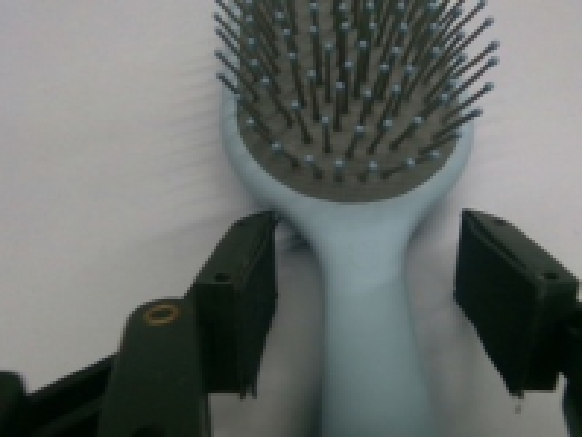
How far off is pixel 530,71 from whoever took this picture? 13.1 centimeters
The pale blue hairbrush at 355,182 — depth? 8.7 centimeters
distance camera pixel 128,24 15.2 centimeters
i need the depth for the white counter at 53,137 13.7 centimeters
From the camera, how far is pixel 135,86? 14.2 centimeters
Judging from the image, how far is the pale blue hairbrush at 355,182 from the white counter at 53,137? 10.7 centimeters
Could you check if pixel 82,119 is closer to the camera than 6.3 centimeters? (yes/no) no
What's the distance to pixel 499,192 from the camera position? 12.0 centimeters
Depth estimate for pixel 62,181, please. 13.2 centimeters
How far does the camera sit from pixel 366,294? 8.0 centimeters
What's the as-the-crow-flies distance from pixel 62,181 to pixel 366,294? 10.5 centimeters
